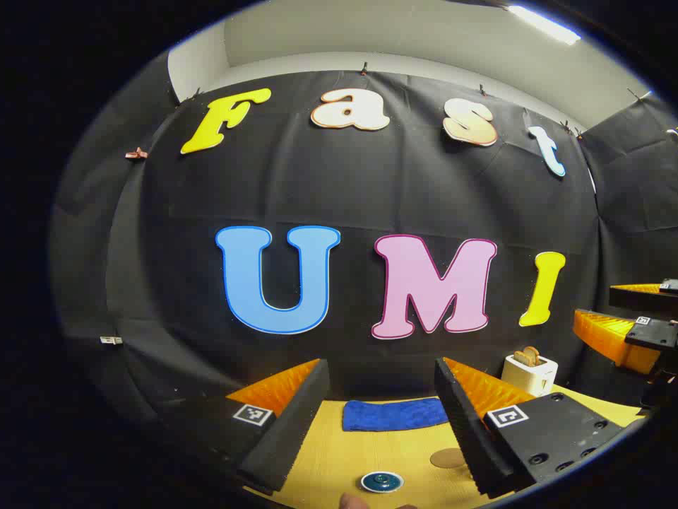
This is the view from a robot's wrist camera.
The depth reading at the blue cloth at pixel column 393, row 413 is 54.7 centimeters.
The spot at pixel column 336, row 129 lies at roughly 58.0 centimeters from the camera.
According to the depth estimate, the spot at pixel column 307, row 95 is 58.5 centimeters from the camera.
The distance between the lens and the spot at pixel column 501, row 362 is 55.9 centimeters.
